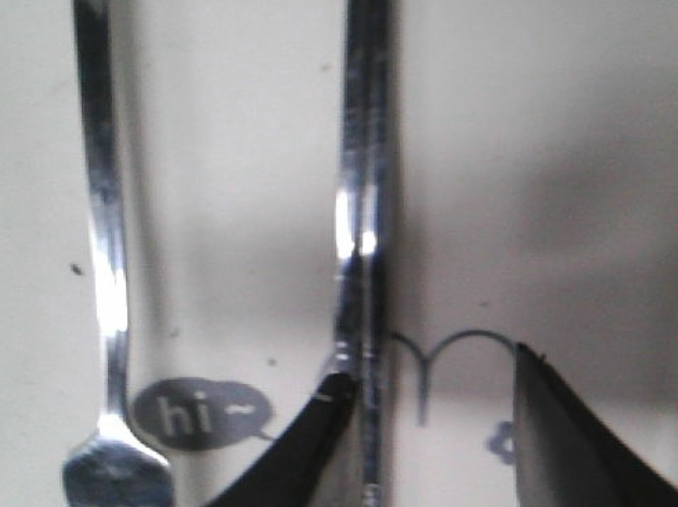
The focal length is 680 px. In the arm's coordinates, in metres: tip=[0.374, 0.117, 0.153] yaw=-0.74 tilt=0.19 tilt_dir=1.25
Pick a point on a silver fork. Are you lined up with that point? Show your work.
Silver fork: pixel (116, 478)
Going straight down, the gripper lands at: (458, 350)
Offset right in the picture: about -0.071 m
Offset up in the picture: about -0.023 m
Picture right, in the arm's axes = (cos(yaw), sin(yaw)) = (cos(-0.74), sin(-0.74)) = (0.738, -0.674)
Picture up, in the arm's axes = (-sin(yaw), cos(yaw)) = (0.674, 0.738)
Move = offset right * picture right + offset up * picture up = -0.071 * (0.738, -0.674) + (-0.023) * (0.674, 0.738) = (-0.068, 0.031) m
Goal = tip + move = (0.374, 0.117) + (-0.068, 0.031) = (0.306, 0.148) m
Length of the move = sqrt((-0.068)^2 + 0.031^2) = 0.075 m
Lined up (within 0.02 m)? 0.075 >= 0.02, so no
